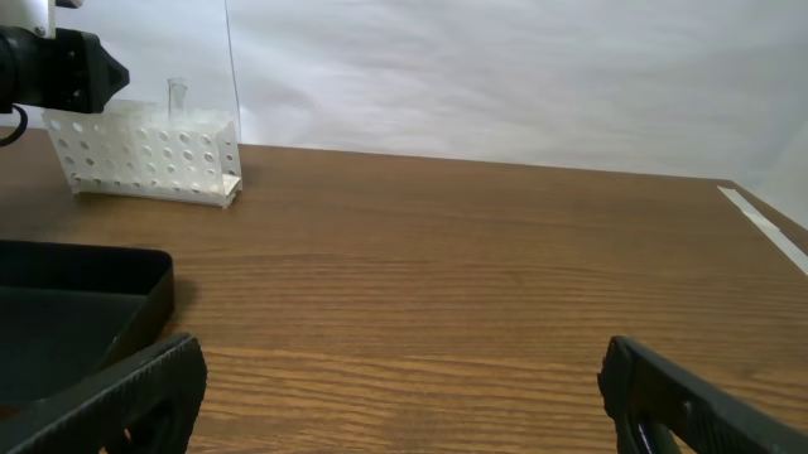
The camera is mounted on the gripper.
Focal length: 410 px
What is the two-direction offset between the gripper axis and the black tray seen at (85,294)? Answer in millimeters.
Left: 263 millimeters, down: 130 millimeters
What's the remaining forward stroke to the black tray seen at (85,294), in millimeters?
192 millimeters
